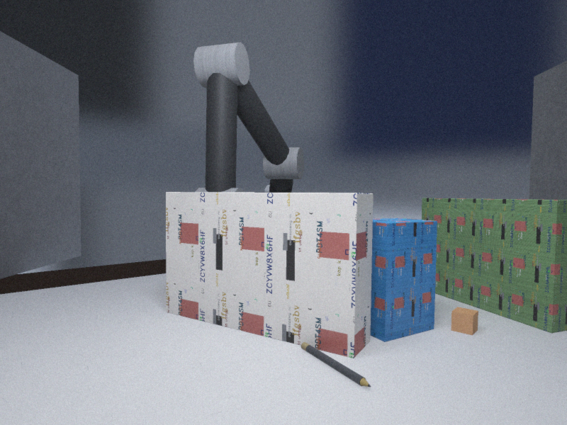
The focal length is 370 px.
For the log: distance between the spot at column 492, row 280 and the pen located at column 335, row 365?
14.3 in.
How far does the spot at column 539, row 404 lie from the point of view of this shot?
13.7 in.
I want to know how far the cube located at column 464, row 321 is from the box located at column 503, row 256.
5.9 in.
